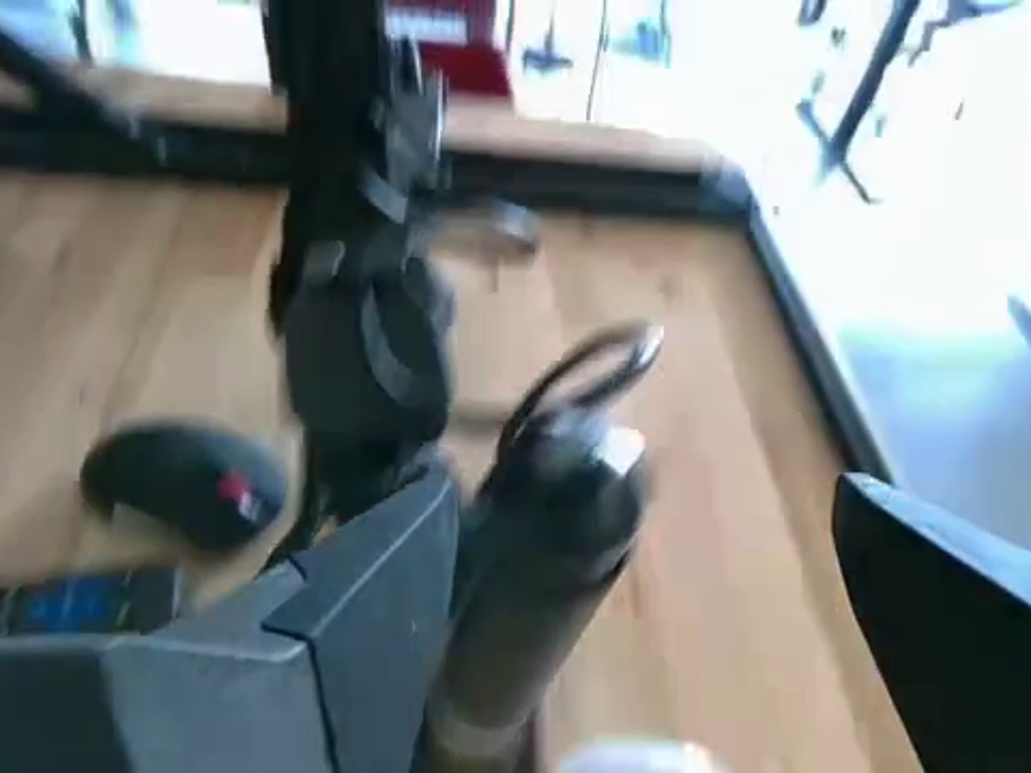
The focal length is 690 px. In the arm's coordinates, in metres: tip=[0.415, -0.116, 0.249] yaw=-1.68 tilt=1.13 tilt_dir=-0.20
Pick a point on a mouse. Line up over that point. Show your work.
Mouse: pixel (181, 471)
Going straight down, the gripper lands: below the picture
Gap right in the picture ~ -0.184 m
Gap up in the picture ~ 0.154 m
Picture right, in the arm's axes = (cos(yaw), sin(yaw)) = (cos(-1.68), sin(-1.68)) = (-0.109, -0.994)
Picture up, in the arm's axes = (-sin(yaw), cos(yaw)) = (0.994, -0.109)
Move = gap right * picture right + gap up * picture up = -0.184 * (-0.109, -0.994) + 0.154 * (0.994, -0.109) = (0.173, 0.166) m
Target = tip + move = (0.415, -0.116) + (0.173, 0.166) = (0.588, 0.050) m
Length of the move = sqrt(0.173**2 + 0.166**2) = 0.240 m
Lined up already (within 0.02 m)? 0.240 >= 0.02, so no
